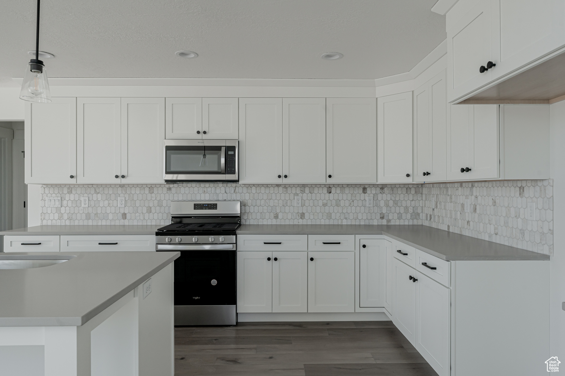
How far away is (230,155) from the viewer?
3.39 m

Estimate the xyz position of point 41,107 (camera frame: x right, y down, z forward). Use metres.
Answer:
(-2.46, -0.82, 3.42)

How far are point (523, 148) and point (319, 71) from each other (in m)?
1.81

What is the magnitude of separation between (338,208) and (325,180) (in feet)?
1.54

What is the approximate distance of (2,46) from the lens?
2572mm

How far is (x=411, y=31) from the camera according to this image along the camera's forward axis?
92.6 inches

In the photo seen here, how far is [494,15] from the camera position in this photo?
1609 millimetres

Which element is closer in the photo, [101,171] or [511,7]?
[511,7]

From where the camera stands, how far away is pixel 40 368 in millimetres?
1389

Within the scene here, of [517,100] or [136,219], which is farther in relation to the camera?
[136,219]

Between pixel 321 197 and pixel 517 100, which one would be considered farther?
pixel 321 197

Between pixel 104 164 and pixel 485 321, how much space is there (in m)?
3.50

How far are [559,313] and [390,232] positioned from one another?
53.1 inches

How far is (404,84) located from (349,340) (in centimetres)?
242

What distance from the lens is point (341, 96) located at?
3449 mm

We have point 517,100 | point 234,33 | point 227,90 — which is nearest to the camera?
point 517,100

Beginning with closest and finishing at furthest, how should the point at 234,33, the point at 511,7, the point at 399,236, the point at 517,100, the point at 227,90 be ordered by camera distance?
the point at 511,7 → the point at 517,100 → the point at 234,33 → the point at 399,236 → the point at 227,90

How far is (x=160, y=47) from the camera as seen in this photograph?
8.53 ft

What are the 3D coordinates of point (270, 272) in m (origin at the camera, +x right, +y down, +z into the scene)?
(-0.11, 0.81, 3.21)

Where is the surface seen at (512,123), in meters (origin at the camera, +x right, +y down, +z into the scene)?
(1.34, -0.37, 1.95)

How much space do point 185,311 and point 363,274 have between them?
1713 mm

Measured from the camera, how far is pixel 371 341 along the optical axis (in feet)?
9.37

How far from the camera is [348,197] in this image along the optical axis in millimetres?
3754
